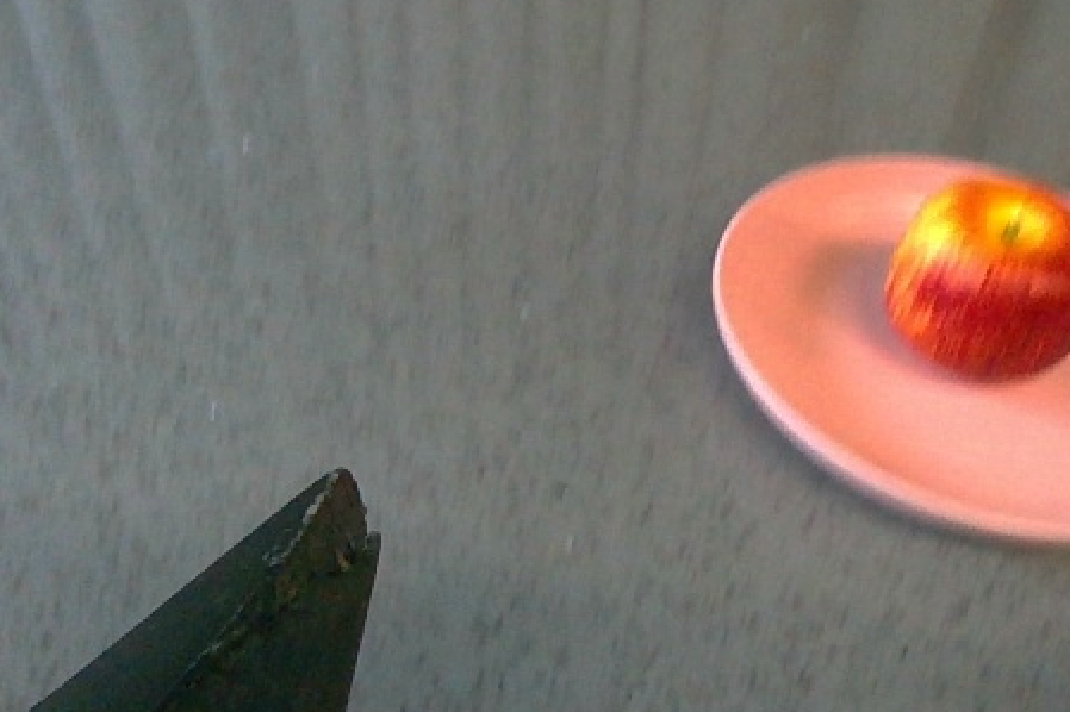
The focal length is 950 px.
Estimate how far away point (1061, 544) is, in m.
0.27
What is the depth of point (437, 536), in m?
0.28
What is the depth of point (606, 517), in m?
0.29
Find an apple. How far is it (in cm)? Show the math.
Position in the image: (997, 277)
Edge pixels: (944, 368), (1048, 189)
Span in the image = √((1048 − 944)² + (368 − 189)²) = 207 px
True span ≈ 7.2 cm
Distance from the camera = focal length × true span / span in the image = 950 × 7.2 / 207 = 33.0 cm
